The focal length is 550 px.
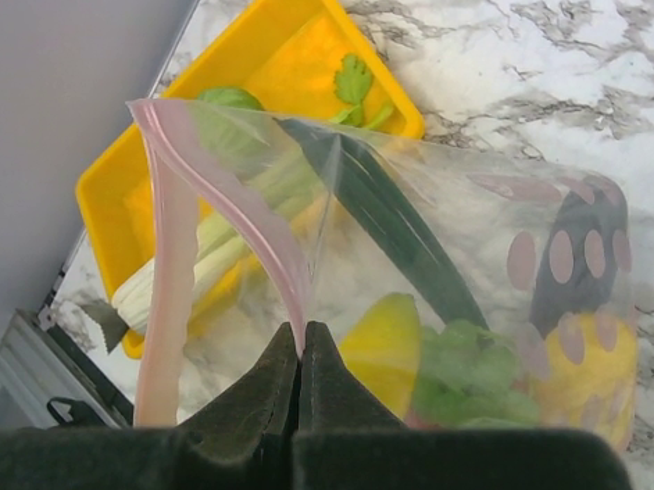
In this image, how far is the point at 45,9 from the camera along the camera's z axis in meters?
0.627

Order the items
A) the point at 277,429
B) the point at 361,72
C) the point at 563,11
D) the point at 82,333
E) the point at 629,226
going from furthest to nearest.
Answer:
the point at 82,333 > the point at 361,72 > the point at 563,11 > the point at 629,226 > the point at 277,429

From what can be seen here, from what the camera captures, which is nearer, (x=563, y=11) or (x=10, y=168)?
(x=563, y=11)

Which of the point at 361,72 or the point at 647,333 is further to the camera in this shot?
the point at 361,72

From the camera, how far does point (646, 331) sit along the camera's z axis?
1.257 ft

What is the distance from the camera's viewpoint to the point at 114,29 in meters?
0.697

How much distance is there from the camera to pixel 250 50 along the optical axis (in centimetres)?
59.7

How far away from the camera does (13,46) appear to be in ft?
2.029

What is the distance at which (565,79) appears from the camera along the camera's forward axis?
0.450 meters

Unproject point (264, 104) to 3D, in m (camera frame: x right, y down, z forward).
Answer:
(-0.069, -0.155, 0.607)

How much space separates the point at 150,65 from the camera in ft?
2.478

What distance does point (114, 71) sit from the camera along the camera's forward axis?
72.0 cm

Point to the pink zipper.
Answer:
(165,286)

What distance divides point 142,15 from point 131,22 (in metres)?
0.019

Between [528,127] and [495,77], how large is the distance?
2.30 inches

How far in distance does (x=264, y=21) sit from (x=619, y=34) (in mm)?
338

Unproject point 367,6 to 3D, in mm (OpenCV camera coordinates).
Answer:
(42, -247, 569)

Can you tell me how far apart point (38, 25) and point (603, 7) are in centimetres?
59.0
